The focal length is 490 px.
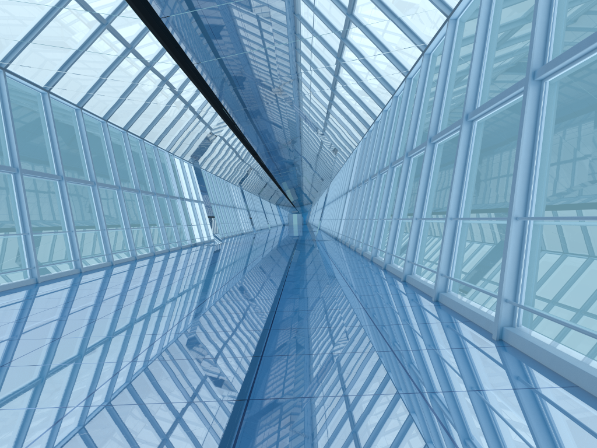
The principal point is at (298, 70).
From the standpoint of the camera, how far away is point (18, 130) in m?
35.7

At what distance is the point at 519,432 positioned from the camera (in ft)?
7.62

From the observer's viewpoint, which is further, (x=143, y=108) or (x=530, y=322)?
(x=530, y=322)

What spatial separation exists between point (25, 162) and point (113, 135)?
5964 millimetres

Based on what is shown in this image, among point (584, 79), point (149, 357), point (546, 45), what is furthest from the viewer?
point (584, 79)

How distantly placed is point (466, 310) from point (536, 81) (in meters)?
2.38

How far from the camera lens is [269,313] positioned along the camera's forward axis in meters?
5.56

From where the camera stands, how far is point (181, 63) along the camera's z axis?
28.5 feet

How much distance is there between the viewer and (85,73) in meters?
10.1

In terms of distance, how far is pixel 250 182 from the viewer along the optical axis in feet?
128

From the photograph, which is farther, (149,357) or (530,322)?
(530,322)

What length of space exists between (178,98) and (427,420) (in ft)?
30.4

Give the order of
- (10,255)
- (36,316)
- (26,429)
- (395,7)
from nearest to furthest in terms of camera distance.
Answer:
(26,429) → (36,316) → (395,7) → (10,255)

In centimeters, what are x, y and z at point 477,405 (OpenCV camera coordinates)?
(97, 181, 267)

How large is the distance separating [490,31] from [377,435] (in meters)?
57.2

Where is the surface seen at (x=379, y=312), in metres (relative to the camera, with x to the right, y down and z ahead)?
(0.88, 2.63, 5.37)

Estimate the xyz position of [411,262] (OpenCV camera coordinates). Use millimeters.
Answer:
(1775, 3005, 7725)

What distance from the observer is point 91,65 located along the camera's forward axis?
30.6ft

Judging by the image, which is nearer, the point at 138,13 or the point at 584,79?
the point at 138,13

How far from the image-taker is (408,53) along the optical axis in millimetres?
10820

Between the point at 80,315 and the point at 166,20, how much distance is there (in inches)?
148

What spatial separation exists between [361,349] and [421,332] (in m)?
0.76

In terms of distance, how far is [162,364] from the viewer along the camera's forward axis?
3.70 meters
